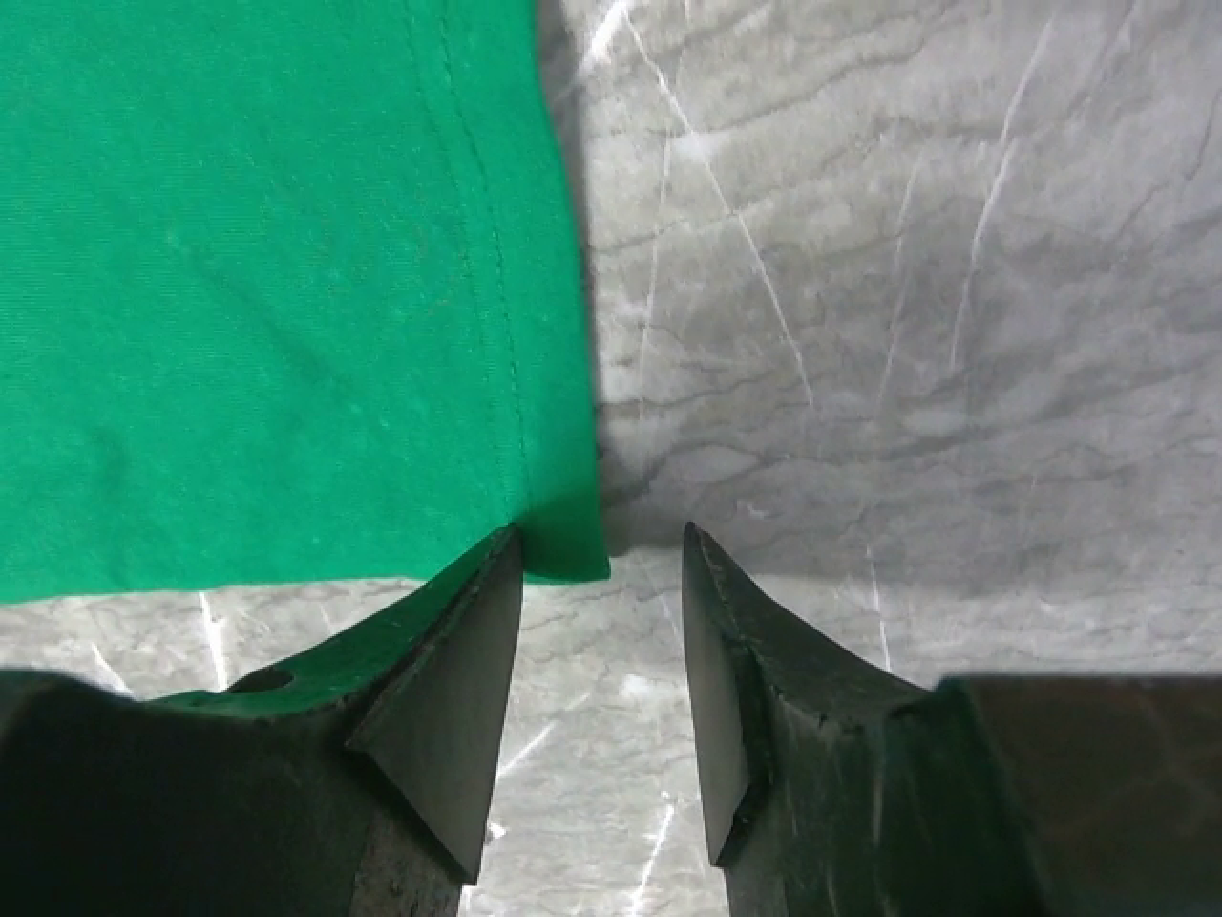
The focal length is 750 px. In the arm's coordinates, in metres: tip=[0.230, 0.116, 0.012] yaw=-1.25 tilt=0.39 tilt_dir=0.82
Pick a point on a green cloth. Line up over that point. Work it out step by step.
Green cloth: pixel (294, 352)
Where the gripper would land: (602, 540)
Gap right in the picture ≈ -0.059 m
Gap up in the picture ≈ 0.037 m
Picture right, in the arm's axes = (cos(yaw), sin(yaw)) = (cos(-1.25), sin(-1.25)) = (0.315, -0.949)
Picture up, in the arm's axes = (-sin(yaw), cos(yaw)) = (0.949, 0.315)
Move = gap right * picture right + gap up * picture up = -0.059 * (0.315, -0.949) + 0.037 * (0.949, 0.315) = (0.017, 0.068) m
Goal = tip + move = (0.230, 0.116) + (0.017, 0.068) = (0.247, 0.184) m
Distance to move = sqrt(0.017^2 + 0.068^2) = 0.070 m
Lined up to begin with (within 0.02 m)? 0.070 >= 0.02, so no
